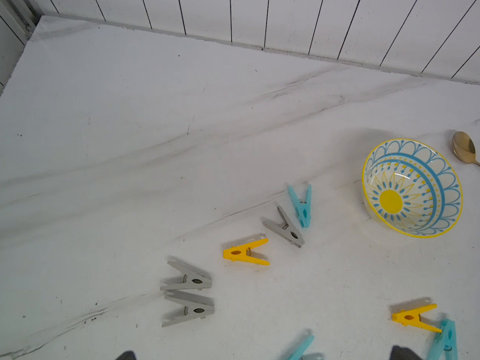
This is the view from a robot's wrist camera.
- Which side edge of the image, right or left, would the bowl at (412, 186) reach first if pushed sideways along the shortest route out?
- right
- In normalised coordinates running from -1 at the left edge to +1 at the right edge, is the teal-blue plastic clothespin at (444, 341)'s horizontal coordinate positive or negative?
- positive
- Would a gripper moving from the spoon at (465, 151) to the teal clothespin at (303, 207) need to go leftward in the frame?
- yes
- Slicing the image top to bottom at a point between the teal-blue plastic clothespin at (444, 341) and the yellow plastic clothespin at (237, 253), would the teal-blue plastic clothespin at (444, 341) be in the left or right half?
- right
